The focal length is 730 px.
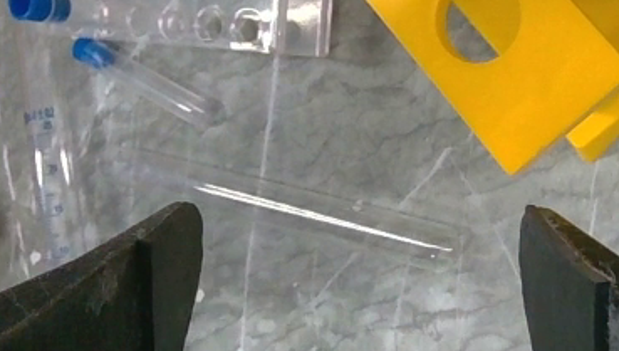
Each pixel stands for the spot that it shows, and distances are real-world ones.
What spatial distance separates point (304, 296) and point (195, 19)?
0.436 feet

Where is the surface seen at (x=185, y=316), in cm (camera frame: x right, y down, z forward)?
(-2.5, 2.9, 15.5)

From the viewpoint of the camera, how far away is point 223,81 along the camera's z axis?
0.331 meters

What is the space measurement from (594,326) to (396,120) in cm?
19.3

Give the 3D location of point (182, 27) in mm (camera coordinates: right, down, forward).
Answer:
(-58, -68, 338)

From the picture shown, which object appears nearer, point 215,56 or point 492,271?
point 492,271

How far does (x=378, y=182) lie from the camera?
29.4 cm

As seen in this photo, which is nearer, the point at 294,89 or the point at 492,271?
the point at 492,271

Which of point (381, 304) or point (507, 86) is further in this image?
point (381, 304)

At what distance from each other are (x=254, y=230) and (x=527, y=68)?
0.185 meters

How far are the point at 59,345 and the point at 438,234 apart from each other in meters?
0.202

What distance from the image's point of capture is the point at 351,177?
0.300 metres

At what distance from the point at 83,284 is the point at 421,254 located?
19.6 cm

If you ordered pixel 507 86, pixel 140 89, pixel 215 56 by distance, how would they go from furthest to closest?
1. pixel 140 89
2. pixel 215 56
3. pixel 507 86

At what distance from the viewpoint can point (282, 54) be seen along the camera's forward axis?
0.311 metres

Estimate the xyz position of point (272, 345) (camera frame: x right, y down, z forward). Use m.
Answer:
(-0.015, 0.074, 0.330)

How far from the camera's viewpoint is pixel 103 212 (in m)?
0.379

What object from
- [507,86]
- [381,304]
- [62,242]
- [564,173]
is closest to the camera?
[507,86]

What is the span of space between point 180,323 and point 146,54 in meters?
0.226

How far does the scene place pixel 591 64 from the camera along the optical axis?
0.159m

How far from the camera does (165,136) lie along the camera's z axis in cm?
35.2

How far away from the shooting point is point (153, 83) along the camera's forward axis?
35.2 cm

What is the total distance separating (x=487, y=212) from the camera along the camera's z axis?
0.270 metres
